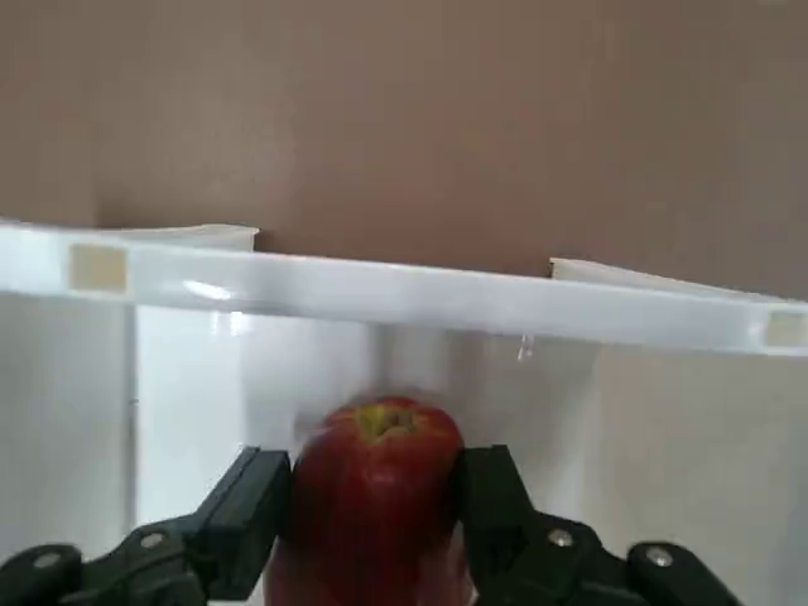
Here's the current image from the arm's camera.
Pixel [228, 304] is 11 cm above the table.
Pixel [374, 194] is 0 cm above the table.
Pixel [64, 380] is 3 cm above the table.
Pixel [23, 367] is 5 cm above the table.
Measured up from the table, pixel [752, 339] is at 11 cm.
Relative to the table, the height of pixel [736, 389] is 7 cm.
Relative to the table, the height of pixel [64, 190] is 0 cm.
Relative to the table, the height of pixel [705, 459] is 7 cm.
